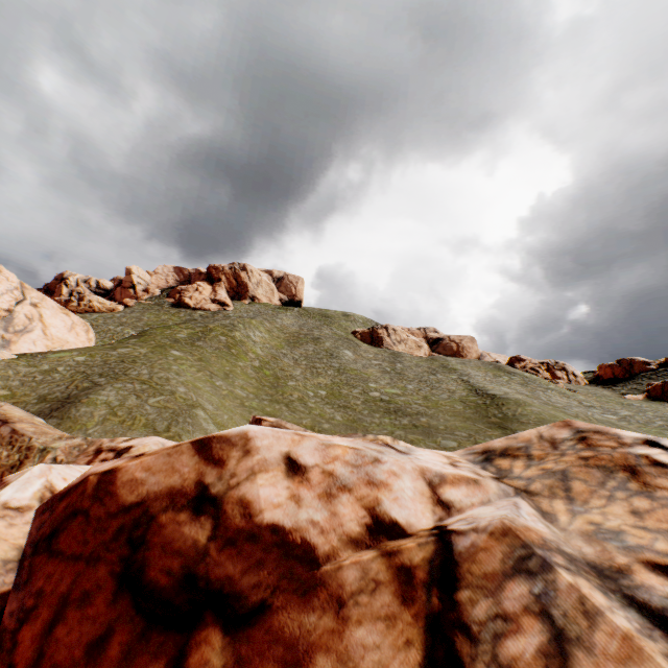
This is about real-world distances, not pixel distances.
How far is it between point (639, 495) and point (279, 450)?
5247mm

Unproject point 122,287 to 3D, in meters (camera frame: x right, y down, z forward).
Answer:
(-47.66, -10.47, 75.31)

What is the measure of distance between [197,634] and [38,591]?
6.74 ft

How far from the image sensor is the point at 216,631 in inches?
135

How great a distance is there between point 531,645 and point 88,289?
319 feet

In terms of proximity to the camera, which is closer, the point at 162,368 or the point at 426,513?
the point at 426,513

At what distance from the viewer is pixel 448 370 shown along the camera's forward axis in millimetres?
49469

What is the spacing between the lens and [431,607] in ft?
11.3

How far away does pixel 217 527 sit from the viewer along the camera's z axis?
157 inches

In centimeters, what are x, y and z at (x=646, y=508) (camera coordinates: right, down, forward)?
(432, 242, 462)

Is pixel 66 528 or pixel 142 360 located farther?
pixel 142 360

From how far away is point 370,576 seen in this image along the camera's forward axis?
12.0ft

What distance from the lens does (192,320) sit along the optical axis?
212 feet

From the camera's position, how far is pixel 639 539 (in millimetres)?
4199

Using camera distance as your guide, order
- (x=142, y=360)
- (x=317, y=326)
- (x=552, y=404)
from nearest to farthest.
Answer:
(x=142, y=360)
(x=552, y=404)
(x=317, y=326)

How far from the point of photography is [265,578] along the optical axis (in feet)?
12.1

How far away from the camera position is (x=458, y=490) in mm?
5098

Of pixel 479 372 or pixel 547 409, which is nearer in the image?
pixel 547 409

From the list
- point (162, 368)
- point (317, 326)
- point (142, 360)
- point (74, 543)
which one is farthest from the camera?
point (317, 326)

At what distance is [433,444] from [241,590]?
21834 millimetres

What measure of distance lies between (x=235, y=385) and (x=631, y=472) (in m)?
27.6

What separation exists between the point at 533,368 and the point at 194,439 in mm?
60107

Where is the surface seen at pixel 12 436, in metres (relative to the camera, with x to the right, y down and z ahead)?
(-12.45, 3.98, 12.91)
